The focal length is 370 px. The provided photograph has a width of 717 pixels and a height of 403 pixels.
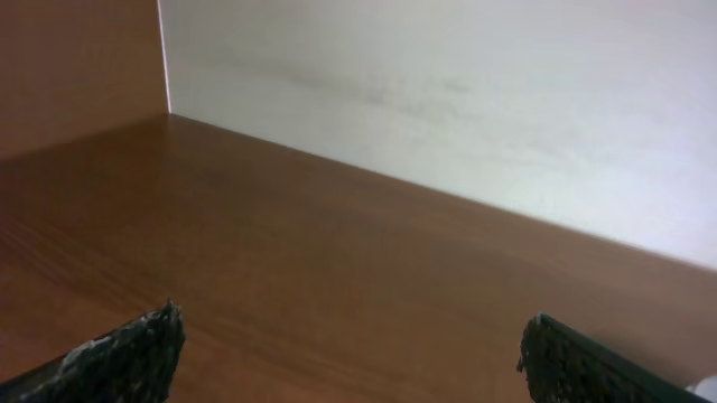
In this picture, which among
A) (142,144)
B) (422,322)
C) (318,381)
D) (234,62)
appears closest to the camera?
(318,381)

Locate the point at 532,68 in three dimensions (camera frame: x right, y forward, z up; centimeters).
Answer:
(24.8, 51.6, 19.1)

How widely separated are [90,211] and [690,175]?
78.5 centimetres

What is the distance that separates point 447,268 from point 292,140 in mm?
373

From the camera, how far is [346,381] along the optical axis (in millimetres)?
279

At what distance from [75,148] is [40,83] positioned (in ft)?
0.30

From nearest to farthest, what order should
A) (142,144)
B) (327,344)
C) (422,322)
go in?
1. (327,344)
2. (422,322)
3. (142,144)

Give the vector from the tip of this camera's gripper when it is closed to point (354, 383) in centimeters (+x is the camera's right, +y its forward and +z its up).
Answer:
(-0.3, 18.3, -10.6)

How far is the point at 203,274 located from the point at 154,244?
0.07 meters

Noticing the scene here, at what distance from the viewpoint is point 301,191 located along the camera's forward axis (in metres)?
0.53

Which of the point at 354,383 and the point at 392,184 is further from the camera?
the point at 392,184

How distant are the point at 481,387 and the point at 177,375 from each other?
0.23 metres

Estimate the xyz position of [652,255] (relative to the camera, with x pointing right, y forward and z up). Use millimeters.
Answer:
(461, 566, -84)

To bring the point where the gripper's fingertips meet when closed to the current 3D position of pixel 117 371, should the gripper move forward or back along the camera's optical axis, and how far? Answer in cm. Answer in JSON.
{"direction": "back", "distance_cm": 2.5}

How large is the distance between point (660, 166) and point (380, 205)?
16.16 inches

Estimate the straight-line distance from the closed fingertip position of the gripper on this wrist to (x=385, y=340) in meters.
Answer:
0.24

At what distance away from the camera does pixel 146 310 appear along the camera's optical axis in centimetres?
30.0

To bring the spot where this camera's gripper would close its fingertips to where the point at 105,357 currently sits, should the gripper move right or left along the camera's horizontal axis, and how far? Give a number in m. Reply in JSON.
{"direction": "left", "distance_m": 0.047}

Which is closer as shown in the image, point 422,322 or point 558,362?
point 558,362

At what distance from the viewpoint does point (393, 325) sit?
33.9cm

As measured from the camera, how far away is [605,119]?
517 mm

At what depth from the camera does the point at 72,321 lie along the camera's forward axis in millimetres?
278

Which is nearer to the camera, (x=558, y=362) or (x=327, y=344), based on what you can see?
(x=558, y=362)

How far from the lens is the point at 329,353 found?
0.30m

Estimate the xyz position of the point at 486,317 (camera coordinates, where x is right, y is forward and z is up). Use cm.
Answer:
(13.0, 37.1, -11.8)

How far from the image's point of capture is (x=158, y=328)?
0.276ft

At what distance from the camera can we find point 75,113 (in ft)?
1.71
